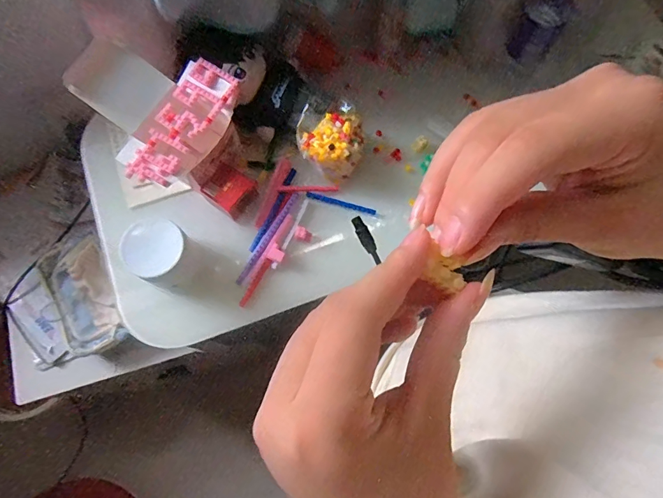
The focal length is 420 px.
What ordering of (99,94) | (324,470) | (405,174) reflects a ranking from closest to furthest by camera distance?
(324,470), (99,94), (405,174)

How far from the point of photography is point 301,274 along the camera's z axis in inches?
23.04

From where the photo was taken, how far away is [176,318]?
566 mm

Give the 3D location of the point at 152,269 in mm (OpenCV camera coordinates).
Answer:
(-217, 24, 505)

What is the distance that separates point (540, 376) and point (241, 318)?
1.402 feet

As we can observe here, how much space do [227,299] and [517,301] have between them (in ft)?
1.375

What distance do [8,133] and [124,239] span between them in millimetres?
378

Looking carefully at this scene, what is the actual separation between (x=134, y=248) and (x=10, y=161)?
0.390 metres

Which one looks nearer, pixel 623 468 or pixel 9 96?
pixel 623 468

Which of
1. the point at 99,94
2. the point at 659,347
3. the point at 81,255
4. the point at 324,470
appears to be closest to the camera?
the point at 324,470

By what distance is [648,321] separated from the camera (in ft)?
0.659

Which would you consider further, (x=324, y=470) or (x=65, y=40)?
(x=65, y=40)

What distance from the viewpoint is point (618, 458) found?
0.530 feet

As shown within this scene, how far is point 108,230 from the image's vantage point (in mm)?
583

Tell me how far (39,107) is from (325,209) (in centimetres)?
52.1

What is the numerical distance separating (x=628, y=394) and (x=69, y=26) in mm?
811

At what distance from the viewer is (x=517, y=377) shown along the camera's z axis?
0.259 meters

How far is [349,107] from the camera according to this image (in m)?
0.565

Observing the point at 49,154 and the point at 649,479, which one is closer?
the point at 649,479

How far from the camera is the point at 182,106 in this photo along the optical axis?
0.520 meters

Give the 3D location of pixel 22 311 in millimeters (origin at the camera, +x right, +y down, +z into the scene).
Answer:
(-522, 106, 704)

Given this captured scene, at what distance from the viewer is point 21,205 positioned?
2.411 feet

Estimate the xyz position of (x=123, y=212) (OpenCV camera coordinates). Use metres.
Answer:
(-0.296, -0.052, 0.592)
